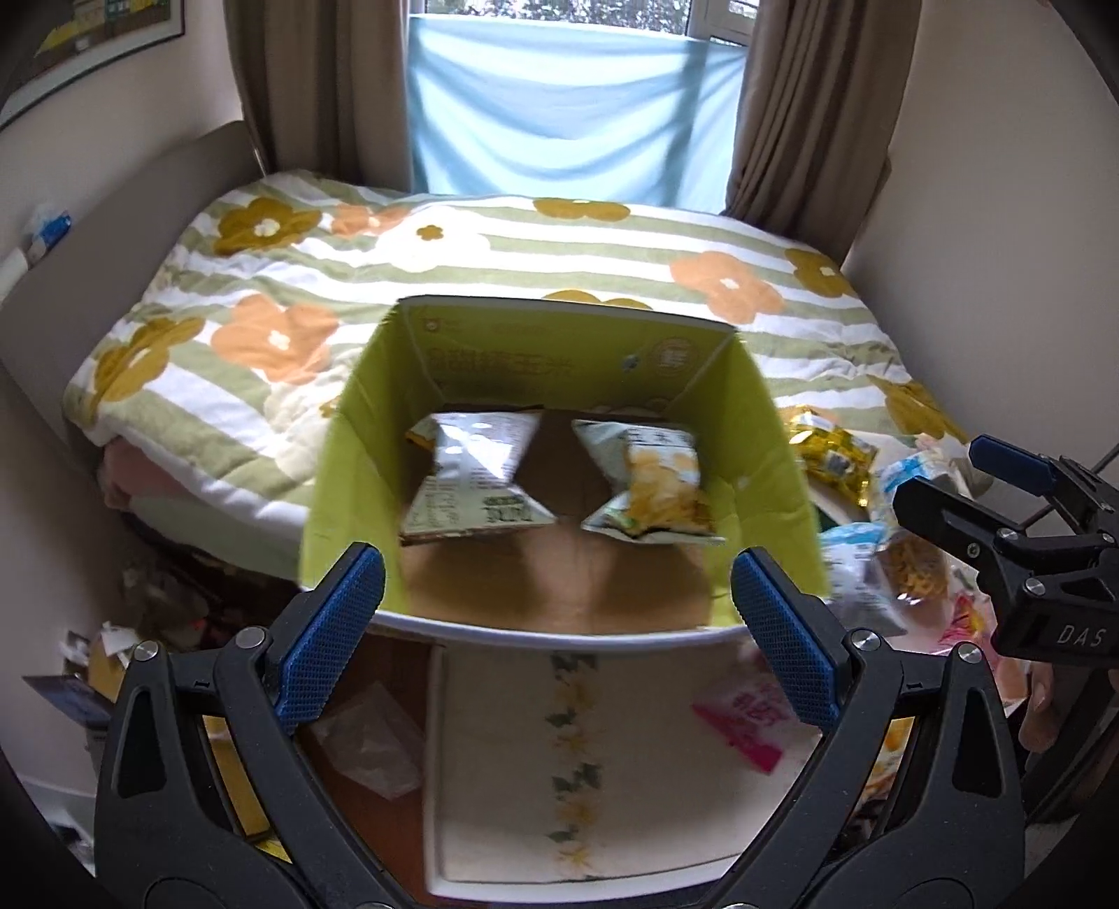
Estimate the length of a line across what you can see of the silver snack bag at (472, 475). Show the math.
Real size ≈ 9.5 cm
Edge pixels: (465, 411), (479, 534)
Size in pixels = sqrt((479 - 465)^2 + (534 - 411)^2) = 124 px
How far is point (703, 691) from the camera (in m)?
0.284
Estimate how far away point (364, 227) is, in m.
0.994
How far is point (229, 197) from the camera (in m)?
0.840
